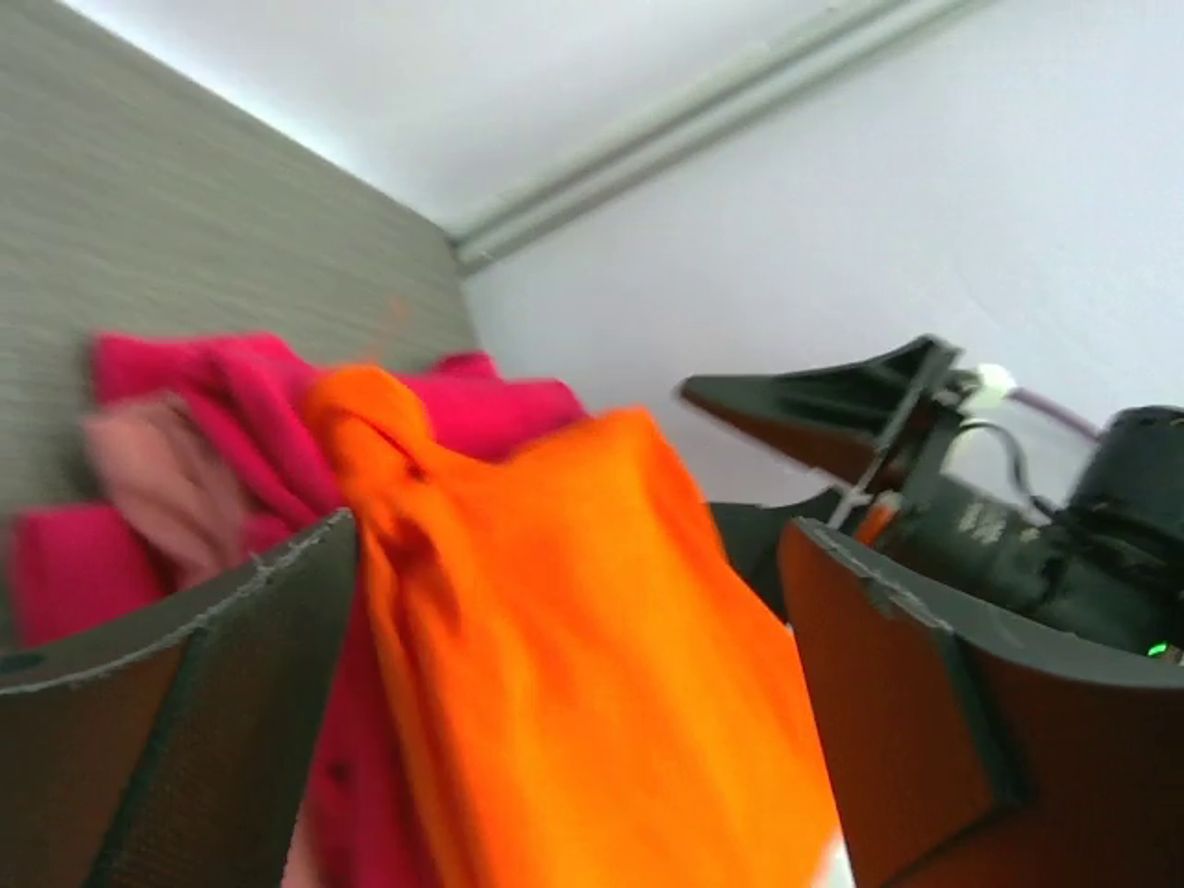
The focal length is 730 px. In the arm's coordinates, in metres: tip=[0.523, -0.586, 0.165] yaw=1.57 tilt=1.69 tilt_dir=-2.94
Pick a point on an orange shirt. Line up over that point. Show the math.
Orange shirt: at (592, 631)
Spot straight below the gripper: (377, 622)
Gap right in the image ≈ 0.053 m
Gap up in the image ≈ 0.023 m
Image right, in the arm's axes = (cos(yaw), sin(yaw)) = (cos(1.57), sin(1.57)) = (0.001, 1.000)
Image up, in the arm's axes = (-sin(yaw), cos(yaw)) = (-1.000, 0.001)
Move = gap right × image right + gap up × image up = 0.053 × (0.001, 1.000) + 0.023 × (-1.000, 0.001) = (-0.023, 0.053) m
Goal = tip + move = (0.523, -0.586) + (-0.023, 0.053) = (0.500, -0.533) m
Distance to move = √((-0.023)² + 0.053²) = 0.058 m
Lined up before the move (within 0.02 m)? 0.058 ≥ 0.02, so no
